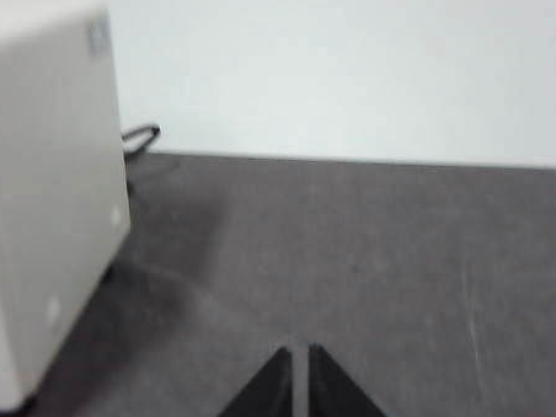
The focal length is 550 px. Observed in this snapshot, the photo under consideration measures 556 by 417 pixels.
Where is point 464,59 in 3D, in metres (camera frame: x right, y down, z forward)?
(0.224, -0.179, 0.669)

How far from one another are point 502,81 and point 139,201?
1.484 ft

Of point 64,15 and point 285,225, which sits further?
point 285,225

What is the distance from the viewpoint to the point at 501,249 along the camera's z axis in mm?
515

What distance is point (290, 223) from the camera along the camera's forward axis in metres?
0.549

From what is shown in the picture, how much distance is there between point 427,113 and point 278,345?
430 mm

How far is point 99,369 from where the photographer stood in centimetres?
34.5

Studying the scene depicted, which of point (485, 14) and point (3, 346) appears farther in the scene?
point (485, 14)

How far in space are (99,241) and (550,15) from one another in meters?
0.568

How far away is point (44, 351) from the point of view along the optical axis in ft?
0.969

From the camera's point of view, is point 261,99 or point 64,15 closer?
point 64,15

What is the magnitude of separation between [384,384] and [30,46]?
0.269m

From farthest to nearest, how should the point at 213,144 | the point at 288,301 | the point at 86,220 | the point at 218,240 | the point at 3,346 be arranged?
the point at 213,144 → the point at 218,240 → the point at 288,301 → the point at 86,220 → the point at 3,346

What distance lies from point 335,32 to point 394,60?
0.079 metres

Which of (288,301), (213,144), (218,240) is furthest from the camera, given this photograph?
(213,144)

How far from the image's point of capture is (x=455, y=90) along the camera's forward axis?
26.93 inches

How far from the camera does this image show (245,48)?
0.676 meters

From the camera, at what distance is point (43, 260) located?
289mm

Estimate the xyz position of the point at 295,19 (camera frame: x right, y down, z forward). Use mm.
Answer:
(21, -221, 660)

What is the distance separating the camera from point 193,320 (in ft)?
1.298

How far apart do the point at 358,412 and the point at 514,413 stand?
279mm

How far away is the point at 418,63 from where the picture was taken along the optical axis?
67.3 centimetres

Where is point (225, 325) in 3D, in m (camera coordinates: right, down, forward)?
(-0.037, 0.083, 0.391)
